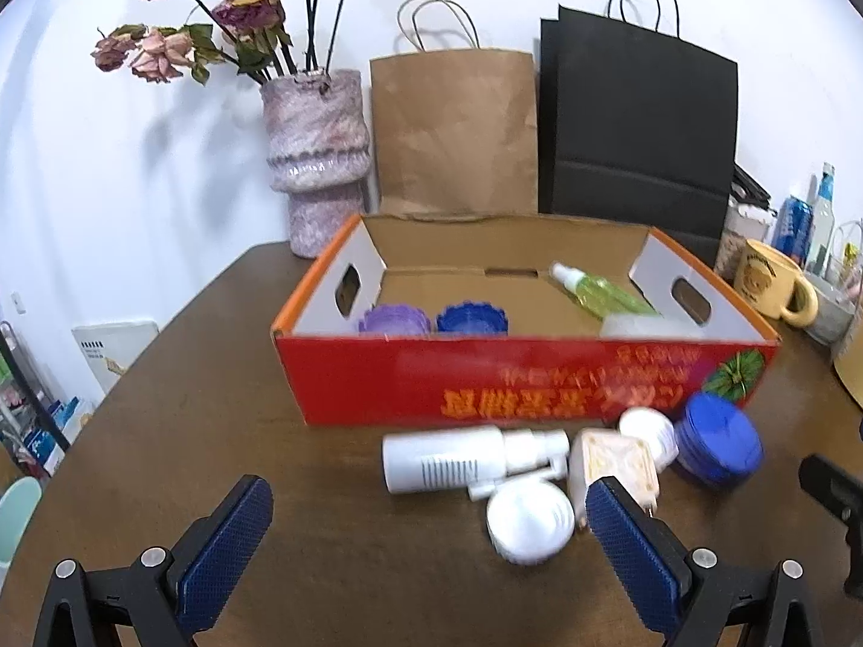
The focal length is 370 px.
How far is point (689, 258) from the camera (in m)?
0.277
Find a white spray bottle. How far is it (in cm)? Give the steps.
Location: (449, 460)
Edges: (473, 428), (479, 499)
Size in the image = √((479 - 473)² + (499 - 428)²) = 71 px
Real size ≈ 3.6 cm
Depth = focal length · real size / size in the image = 370 · 3.6 / 71 = 18.8 cm
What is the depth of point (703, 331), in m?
0.255
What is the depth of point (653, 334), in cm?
22.1
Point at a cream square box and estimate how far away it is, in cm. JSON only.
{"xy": [612, 463], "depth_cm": 15.7}
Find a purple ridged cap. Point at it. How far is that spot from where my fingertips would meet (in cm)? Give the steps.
Where the fingertips would meet: at (427, 465), depth ≈ 13.1 cm
Purple ridged cap: at (393, 319), depth ≈ 27.7 cm
Ahead = object depth - fingertip depth = 27.7 - 13.1 = 14.6 cm
Right of the fingertips ≈ -2.6 cm
Down from the fingertips ≈ -7.1 cm
Distance = √(ahead² + right² + down²) = √(14.6² + (-2.6)² + (-7.1)²) = 16.4 cm
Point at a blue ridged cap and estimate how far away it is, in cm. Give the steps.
Location: (470, 318)
Edges: (436, 318), (506, 318)
Size in the image = 506 - 436 = 70 px
Real size ≈ 5.4 cm
Depth = focal length · real size / size in the image = 370 · 5.4 / 70 = 28.5 cm
